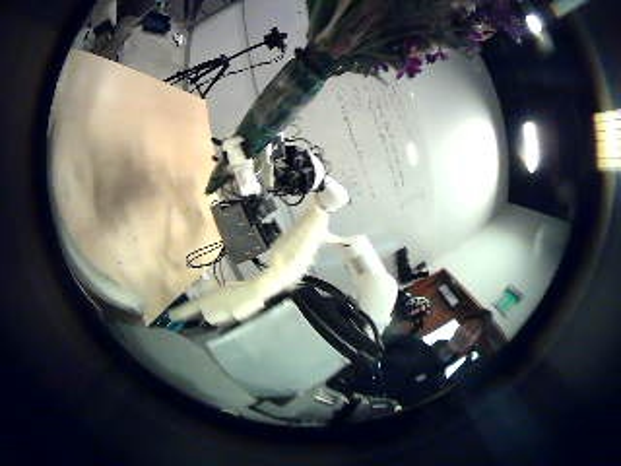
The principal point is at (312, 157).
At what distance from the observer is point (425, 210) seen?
1030mm

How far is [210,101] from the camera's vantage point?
117.1cm

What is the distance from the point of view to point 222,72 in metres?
0.768

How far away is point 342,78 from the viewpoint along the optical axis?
3.611 feet

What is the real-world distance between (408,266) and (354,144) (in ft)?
3.815

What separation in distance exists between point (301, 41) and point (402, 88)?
0.979 metres

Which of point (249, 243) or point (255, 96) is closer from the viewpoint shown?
point (249, 243)

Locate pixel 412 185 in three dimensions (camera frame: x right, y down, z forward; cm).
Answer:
(81.5, 22.8, 104.7)

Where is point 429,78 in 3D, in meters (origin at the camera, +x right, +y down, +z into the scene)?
(1.127, -0.759, 1.055)

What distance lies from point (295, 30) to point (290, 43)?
0.593 ft

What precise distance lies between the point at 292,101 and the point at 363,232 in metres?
1.219

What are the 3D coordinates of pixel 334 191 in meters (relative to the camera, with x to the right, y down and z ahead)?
(0.047, 0.071, 0.305)

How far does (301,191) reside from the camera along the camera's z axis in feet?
0.770

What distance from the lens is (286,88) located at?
0.115 metres

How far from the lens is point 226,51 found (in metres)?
1.163

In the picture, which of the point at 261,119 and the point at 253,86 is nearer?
the point at 261,119

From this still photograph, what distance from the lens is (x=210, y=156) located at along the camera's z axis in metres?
0.647

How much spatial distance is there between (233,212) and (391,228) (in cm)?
128.1

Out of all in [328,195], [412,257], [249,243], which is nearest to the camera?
[249,243]

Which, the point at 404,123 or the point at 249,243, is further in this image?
the point at 404,123

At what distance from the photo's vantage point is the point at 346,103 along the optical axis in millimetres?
1098

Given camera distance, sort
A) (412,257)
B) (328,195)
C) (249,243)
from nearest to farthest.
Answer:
(249,243)
(328,195)
(412,257)

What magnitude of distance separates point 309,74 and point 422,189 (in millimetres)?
1352
